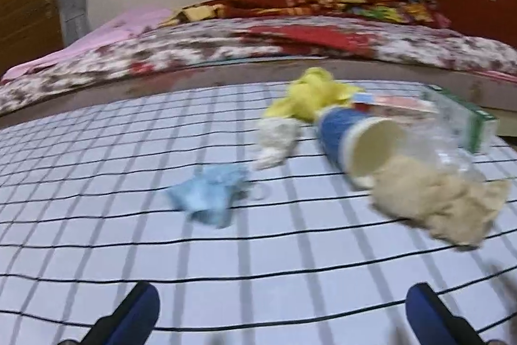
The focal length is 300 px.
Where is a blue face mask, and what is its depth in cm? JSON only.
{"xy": [208, 192], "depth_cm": 23.1}
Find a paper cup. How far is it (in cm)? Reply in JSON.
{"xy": [361, 148], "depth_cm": 24.0}
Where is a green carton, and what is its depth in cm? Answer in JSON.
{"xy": [466, 116], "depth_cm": 31.1}
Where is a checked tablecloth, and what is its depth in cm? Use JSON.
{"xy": [46, 237], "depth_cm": 21.9}
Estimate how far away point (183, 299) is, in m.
0.180
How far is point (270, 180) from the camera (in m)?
0.286
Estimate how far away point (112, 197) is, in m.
0.267
